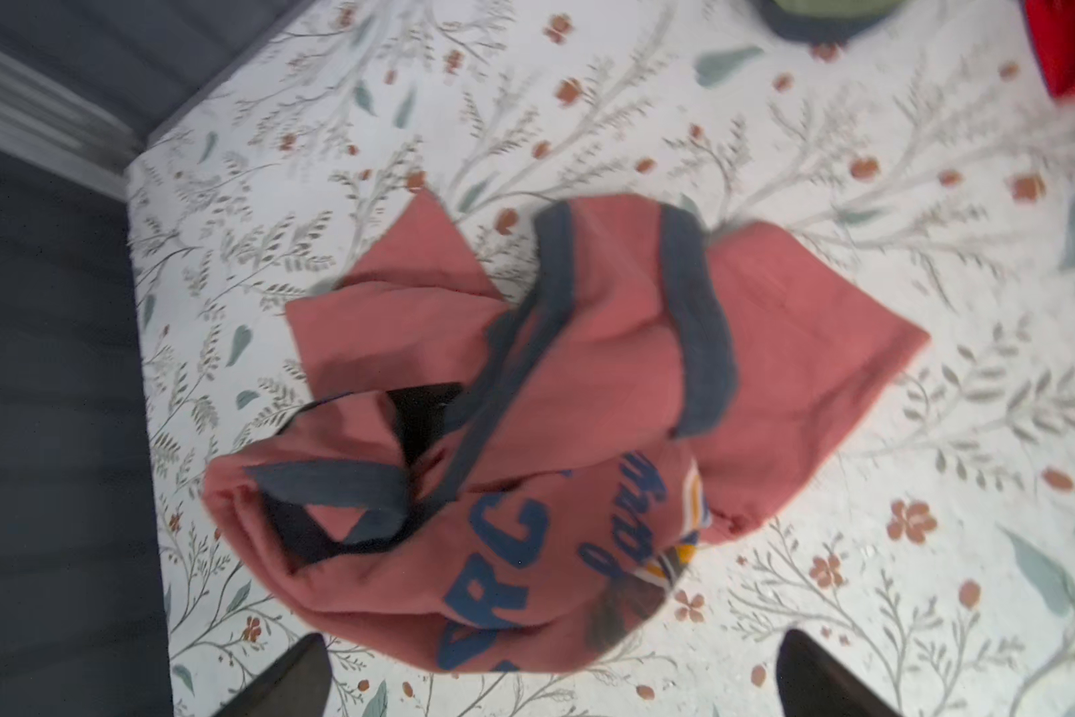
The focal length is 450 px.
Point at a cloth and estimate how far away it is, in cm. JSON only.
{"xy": [487, 543], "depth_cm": 13.7}
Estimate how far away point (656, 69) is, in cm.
23.4
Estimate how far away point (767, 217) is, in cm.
20.8
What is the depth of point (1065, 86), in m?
0.171
